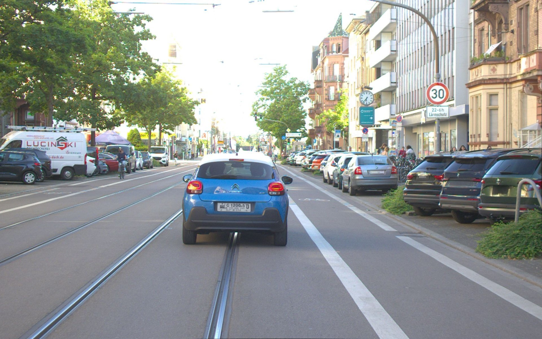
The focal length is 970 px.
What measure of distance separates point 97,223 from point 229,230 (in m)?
6.24

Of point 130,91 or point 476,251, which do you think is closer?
point 476,251

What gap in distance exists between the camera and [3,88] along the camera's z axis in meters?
59.2

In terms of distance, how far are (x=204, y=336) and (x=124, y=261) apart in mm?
5589

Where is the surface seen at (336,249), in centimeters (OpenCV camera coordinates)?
(108, 134, 1561)

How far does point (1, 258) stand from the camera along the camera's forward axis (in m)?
13.7

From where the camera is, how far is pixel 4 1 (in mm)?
32169

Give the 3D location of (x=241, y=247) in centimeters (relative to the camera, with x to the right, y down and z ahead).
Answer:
(-45, 131, 1572)

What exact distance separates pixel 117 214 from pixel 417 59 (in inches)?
2225

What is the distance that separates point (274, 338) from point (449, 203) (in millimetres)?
13335

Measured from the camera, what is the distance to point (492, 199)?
18.2 metres

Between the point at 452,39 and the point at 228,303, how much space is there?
54801mm

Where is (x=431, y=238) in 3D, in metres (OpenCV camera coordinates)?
(3.14, 1.40, 18.79)

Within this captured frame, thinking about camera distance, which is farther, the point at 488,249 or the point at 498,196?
the point at 498,196

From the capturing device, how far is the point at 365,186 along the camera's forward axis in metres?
34.2

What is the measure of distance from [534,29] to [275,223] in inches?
1269

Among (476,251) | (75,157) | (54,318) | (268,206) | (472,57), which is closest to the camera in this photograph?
(54,318)

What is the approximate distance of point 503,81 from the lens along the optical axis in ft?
152

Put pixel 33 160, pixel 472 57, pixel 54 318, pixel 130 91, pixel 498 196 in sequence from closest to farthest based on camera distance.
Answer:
pixel 54 318 < pixel 498 196 < pixel 33 160 < pixel 472 57 < pixel 130 91

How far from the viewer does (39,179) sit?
42843mm

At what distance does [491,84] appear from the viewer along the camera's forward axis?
46801 mm

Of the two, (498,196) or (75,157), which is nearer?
(498,196)

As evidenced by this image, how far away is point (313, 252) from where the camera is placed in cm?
1497
